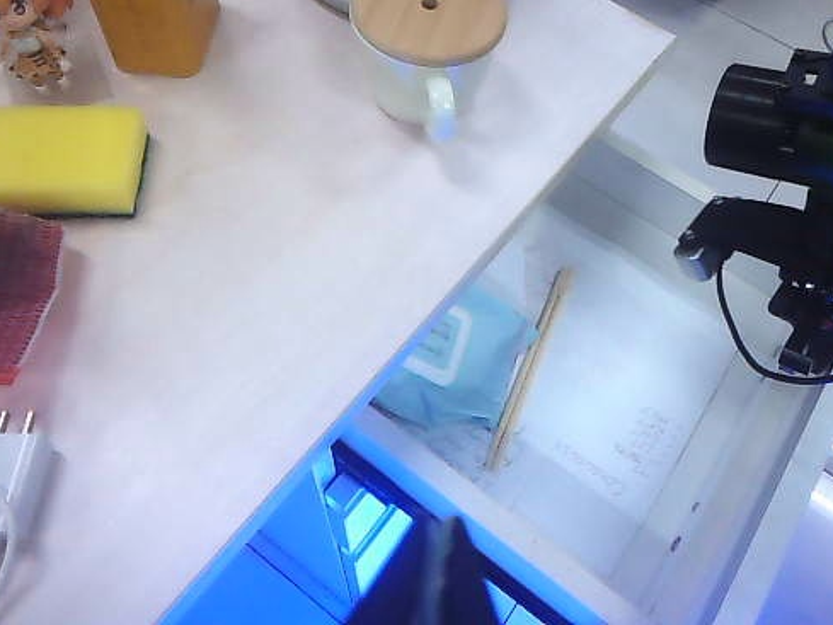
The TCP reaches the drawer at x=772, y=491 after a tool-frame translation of 0.168 m right, 0.304 m down and 0.278 m forward.
